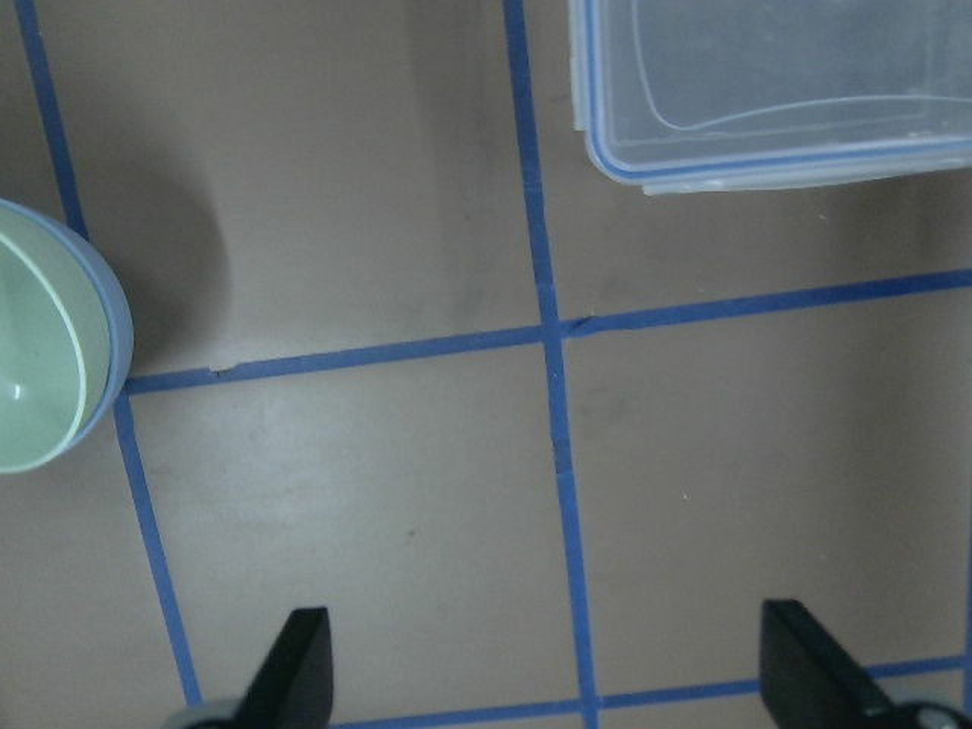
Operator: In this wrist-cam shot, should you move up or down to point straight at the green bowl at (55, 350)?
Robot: That's a move up.
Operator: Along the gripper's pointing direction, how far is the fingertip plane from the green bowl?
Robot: Estimated 21.8 centimetres.
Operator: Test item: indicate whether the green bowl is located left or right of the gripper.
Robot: It's left for the green bowl.
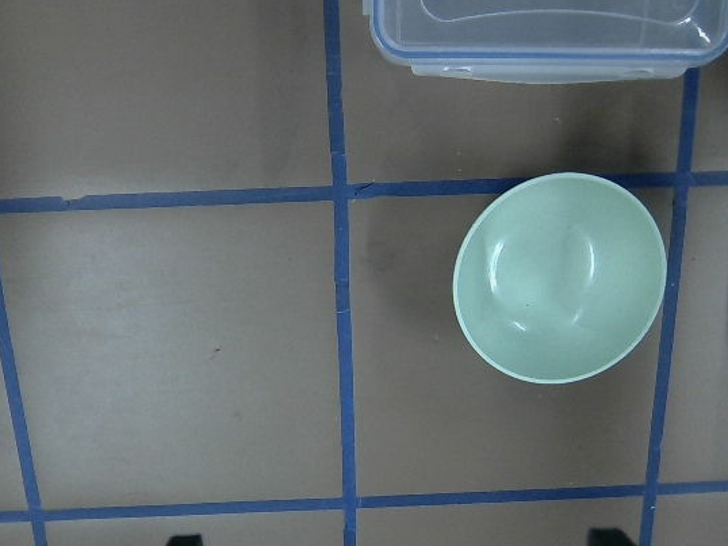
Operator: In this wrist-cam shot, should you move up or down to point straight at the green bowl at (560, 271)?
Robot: That's a move up.
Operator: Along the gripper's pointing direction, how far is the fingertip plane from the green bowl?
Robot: Estimated 29.7 centimetres.
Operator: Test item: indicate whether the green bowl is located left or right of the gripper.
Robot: It's right for the green bowl.
